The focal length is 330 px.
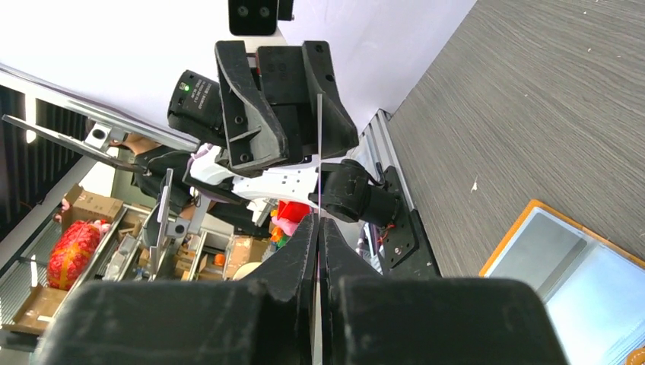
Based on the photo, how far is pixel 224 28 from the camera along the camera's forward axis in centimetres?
64.9

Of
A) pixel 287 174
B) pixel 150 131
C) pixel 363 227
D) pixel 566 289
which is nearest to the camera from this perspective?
pixel 566 289

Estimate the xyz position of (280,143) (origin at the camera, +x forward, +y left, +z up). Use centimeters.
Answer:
(19.3, 2.6, 2.4)

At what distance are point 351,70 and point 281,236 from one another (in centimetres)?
56.6

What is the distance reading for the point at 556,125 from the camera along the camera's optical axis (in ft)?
1.155

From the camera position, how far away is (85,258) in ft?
10.538

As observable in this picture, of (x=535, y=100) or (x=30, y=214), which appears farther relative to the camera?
(x=30, y=214)

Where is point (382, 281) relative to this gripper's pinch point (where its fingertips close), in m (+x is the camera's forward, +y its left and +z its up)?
(-0.115, -0.009, 0.007)

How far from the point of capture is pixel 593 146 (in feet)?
1.012

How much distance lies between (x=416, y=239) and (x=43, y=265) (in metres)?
4.076

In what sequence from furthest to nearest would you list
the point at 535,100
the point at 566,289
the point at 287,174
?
1. the point at 287,174
2. the point at 535,100
3. the point at 566,289

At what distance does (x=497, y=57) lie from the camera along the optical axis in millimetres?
477

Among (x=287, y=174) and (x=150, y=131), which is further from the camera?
(x=150, y=131)

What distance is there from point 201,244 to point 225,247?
12.13 inches

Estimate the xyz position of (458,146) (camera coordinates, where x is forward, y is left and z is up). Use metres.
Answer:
(0.488, -0.199, 0.056)

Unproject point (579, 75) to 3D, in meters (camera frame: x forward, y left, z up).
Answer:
(0.347, -0.273, 0.115)

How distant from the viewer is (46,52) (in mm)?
669

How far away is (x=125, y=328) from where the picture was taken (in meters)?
0.031

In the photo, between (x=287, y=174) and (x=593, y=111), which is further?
(x=287, y=174)

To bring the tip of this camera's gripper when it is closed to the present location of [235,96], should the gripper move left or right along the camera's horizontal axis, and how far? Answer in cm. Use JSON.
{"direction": "left", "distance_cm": 6.6}

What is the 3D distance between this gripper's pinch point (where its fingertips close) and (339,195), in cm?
34.9

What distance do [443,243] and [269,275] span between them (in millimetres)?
407

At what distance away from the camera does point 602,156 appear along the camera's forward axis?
0.298 m

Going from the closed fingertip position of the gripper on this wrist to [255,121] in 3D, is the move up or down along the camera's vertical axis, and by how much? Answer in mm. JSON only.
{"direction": "up", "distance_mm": 62}

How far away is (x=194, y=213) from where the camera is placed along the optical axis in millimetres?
875

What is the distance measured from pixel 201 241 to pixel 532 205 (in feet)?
14.327

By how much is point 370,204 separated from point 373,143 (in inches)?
10.07
